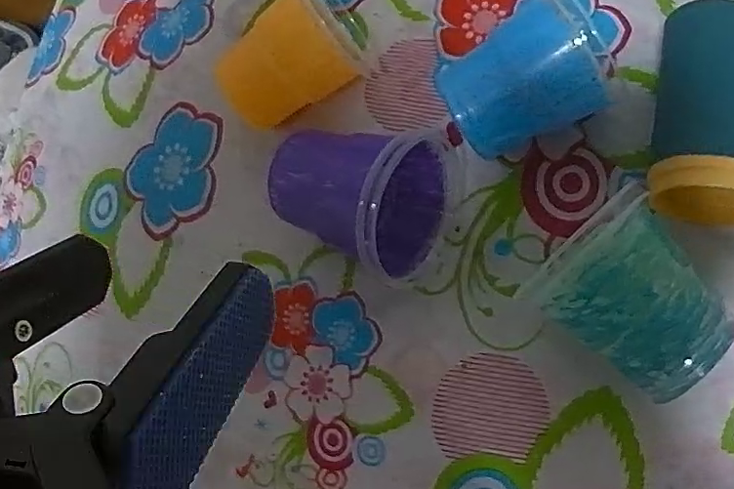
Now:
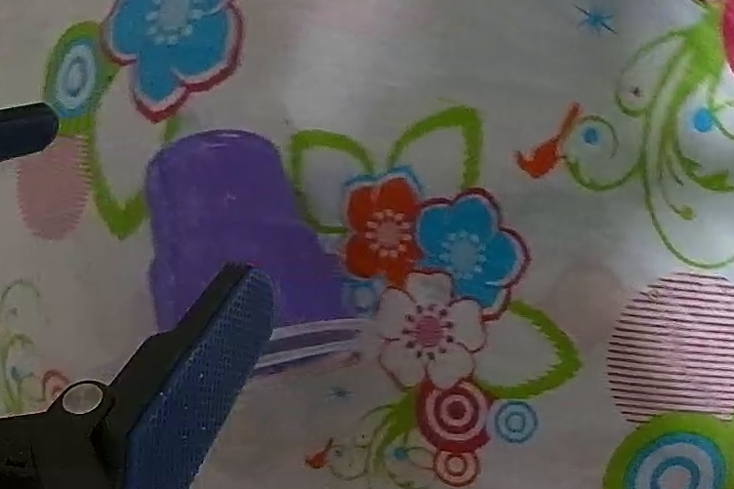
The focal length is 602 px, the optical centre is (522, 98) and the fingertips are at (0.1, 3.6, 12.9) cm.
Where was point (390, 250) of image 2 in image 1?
[296, 330]
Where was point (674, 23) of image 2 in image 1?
[488, 181]
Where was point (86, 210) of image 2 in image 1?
[106, 296]
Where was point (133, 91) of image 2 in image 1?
[143, 219]
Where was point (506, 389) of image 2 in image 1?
[364, 427]
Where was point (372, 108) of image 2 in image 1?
[290, 238]
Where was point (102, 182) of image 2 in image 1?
[119, 278]
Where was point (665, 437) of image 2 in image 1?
[474, 472]
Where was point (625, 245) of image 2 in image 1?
[446, 332]
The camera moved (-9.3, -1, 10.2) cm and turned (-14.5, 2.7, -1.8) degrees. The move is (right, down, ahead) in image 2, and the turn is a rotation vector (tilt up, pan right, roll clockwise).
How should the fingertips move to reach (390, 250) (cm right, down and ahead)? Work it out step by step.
Same point in image 1: (296, 330)
Lens distortion: too large to triangulate
Depth by eye ≈ 21.1 cm
Right of the camera ≈ -4.8 cm
Down from the camera ≈ 5.5 cm
Offset = (right, down, depth) − fingertips = (-4.8, 5.5, 21.1) − (0.1, 3.6, 12.9) = (-4.9, 1.9, 8.2) cm
Between the fingers? no
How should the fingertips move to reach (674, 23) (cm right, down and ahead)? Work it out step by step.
Same point in image 1: (488, 181)
Lens distortion: small
Without the rotation = (488, 181) rotated by (14.5, -2.7, 1.8) degrees = (459, 26)
Shift in x = 459 − 674 = -215 px
Pixels from centre = 459 − 522 = -63 px
Depth = (focal length × move right − pixels from centre × move ahead) ÷ shift = (602 × (-9.3) − (-63) × 10.2) ÷ (-215) = (-5598.6 − (-642.6)) ÷ (-215) = -4956 ÷ (-215) = 23.1 cm
Right of the camera ≈ 6.0 cm
Down from the camera ≈ -2.9 cm
Offset = (right, down, depth) − fingertips = (6.0, -2.9, 23.1) − (0.1, 3.6, 12.9) = (5.9, -6.5, 10.2) cm
Between the fingers? no
